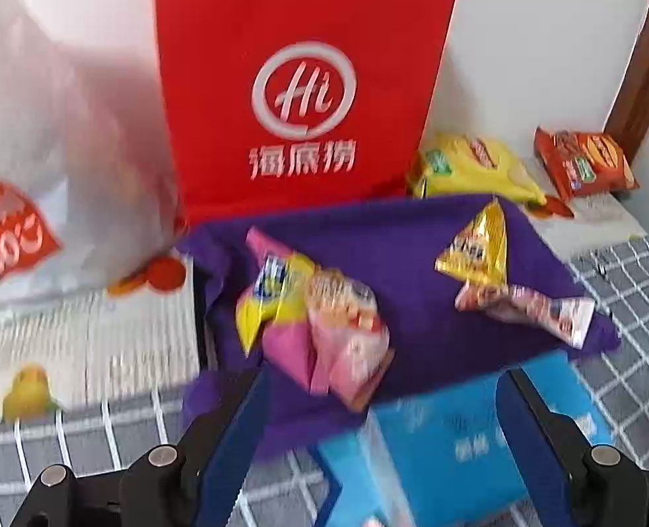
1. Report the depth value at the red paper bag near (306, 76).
295 millimeters.
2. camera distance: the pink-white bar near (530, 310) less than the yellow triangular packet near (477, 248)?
Yes.
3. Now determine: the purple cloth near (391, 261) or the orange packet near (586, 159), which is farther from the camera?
The orange packet.
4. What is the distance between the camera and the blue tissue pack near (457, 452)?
205 millimeters.
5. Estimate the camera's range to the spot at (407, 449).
209 millimeters.
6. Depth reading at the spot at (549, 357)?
251 millimeters.
